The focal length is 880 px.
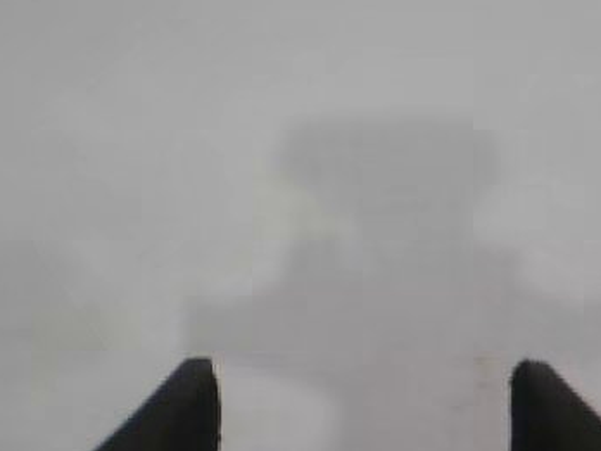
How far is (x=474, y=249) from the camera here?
1.275ft

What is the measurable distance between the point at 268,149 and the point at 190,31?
0.064 metres

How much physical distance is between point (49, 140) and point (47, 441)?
5.19 inches

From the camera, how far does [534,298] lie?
38.5 cm

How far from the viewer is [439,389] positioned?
38.7cm

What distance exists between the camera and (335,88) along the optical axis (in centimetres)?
39.7

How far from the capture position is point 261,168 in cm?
39.8

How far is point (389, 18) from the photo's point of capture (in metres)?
0.396

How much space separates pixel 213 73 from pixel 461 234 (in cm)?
13.3

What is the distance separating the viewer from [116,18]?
40.6 cm

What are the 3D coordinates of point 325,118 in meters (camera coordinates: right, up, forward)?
(0.011, 0.048, 0.397)

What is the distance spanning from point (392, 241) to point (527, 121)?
0.265 ft

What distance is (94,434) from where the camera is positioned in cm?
39.9

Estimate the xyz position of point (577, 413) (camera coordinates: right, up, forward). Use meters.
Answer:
(0.032, -0.022, 0.103)

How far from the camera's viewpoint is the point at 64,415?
0.400 m

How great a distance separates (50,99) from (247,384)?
0.508 feet

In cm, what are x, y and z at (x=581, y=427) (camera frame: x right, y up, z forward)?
(3.2, -2.3, 9.9)

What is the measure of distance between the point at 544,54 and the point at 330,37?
0.097m
